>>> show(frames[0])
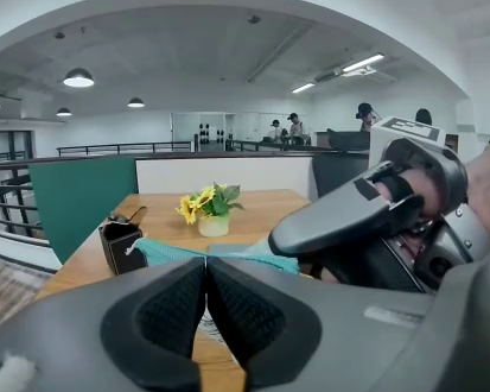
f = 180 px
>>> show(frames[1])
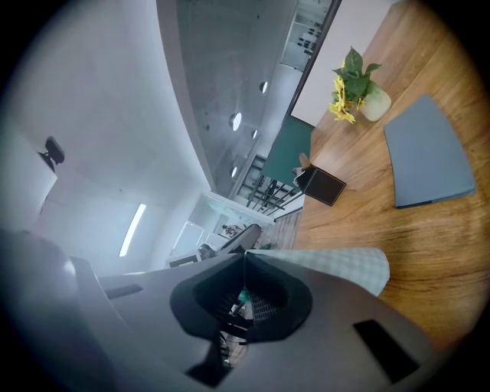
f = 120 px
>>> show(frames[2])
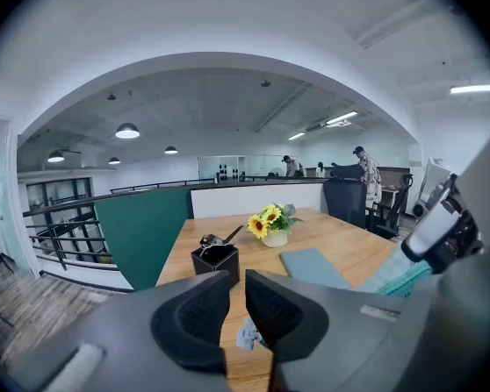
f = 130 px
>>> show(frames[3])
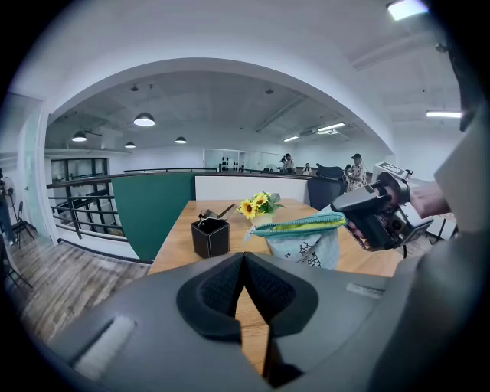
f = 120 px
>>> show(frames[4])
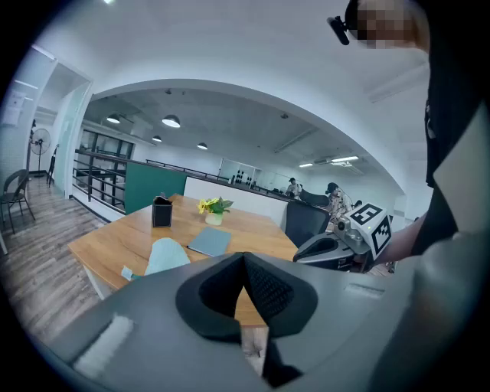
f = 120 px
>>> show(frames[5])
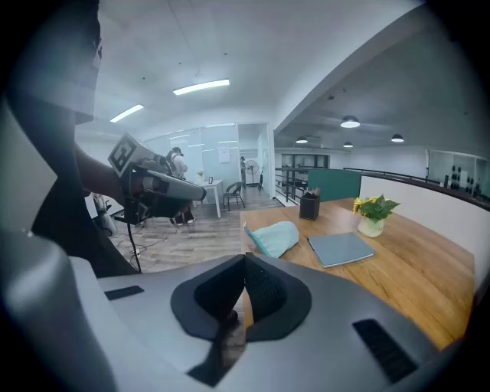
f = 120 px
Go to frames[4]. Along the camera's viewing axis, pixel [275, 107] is 1.3 m out.
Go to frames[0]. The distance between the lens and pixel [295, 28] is 2.5 m.
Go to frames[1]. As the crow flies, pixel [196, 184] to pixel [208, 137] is 1.5 m.
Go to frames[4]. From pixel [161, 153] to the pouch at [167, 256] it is 6.4 m.
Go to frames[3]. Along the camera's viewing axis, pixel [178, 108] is 3.2 m out.
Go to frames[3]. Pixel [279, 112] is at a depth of 3.5 m.
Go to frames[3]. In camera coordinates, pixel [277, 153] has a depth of 5.7 m.
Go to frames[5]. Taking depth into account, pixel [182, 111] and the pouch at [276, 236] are 4.0 m apart.
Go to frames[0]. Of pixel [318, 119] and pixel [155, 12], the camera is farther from pixel [318, 119].
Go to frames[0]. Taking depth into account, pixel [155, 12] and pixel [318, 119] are 5.2 m apart.
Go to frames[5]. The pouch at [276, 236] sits 0.4 m from the camera.
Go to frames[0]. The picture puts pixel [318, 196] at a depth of 1.2 m.
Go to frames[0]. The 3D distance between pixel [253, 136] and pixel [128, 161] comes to 4.7 m.
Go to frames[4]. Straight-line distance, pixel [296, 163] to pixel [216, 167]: 3.9 m.
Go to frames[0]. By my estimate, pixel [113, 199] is 0.9 m from the camera.
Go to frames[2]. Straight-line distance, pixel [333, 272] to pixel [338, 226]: 0.4 m.
